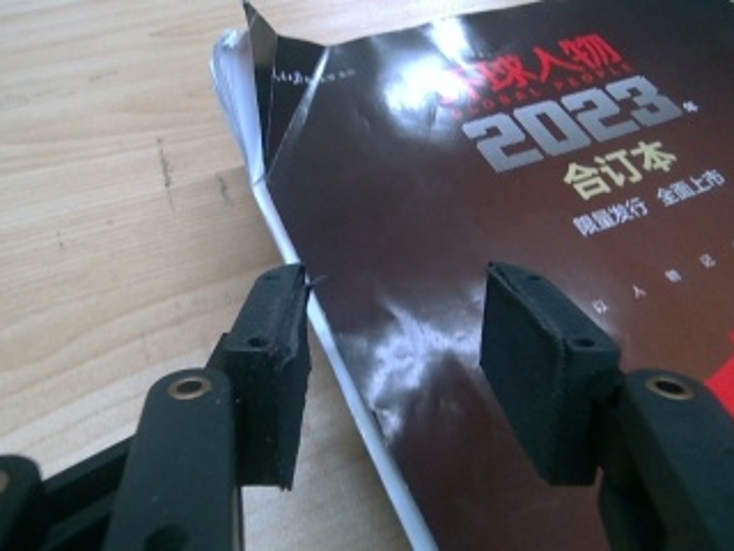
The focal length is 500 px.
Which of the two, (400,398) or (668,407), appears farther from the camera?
(400,398)

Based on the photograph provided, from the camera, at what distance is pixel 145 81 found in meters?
0.232

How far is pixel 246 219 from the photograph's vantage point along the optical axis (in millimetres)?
189

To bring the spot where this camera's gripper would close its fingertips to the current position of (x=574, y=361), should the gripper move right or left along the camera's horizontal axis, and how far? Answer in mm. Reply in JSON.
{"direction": "right", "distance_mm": 25}

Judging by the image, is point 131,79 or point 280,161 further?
point 131,79

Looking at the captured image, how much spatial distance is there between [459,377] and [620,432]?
4.0 cm

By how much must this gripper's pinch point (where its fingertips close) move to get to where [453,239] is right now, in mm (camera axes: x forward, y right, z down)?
(21, 18, -17)

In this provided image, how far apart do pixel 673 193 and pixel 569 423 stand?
0.360 ft

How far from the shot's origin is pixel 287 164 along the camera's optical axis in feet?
0.495

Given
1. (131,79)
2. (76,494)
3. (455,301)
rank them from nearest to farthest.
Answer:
(76,494)
(455,301)
(131,79)

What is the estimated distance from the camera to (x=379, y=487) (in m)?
0.140

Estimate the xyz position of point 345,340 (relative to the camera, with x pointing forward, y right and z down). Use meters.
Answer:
(0.112, -0.005, 0.015)

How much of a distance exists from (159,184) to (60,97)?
0.079 m

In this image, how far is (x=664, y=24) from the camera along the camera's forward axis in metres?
0.205

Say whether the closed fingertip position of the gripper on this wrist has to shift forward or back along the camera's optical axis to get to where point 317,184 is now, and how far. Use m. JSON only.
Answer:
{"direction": "forward", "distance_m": 0.032}

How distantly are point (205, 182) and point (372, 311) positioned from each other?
0.114 m

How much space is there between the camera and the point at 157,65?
0.238 metres

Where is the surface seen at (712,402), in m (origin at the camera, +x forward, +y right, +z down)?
(0.064, 0.043, 0.016)

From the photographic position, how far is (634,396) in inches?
2.58

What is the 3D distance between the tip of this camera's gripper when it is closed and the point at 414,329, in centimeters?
0.8

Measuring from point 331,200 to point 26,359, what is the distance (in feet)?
0.368

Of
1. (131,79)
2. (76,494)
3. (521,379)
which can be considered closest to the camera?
(76,494)

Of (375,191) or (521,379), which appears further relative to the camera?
(375,191)

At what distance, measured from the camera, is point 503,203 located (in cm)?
14.5

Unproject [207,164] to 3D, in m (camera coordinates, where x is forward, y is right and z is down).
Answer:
(0.204, -0.067, -0.046)

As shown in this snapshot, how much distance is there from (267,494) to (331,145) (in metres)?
0.106

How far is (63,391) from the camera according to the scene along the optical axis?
15.0cm
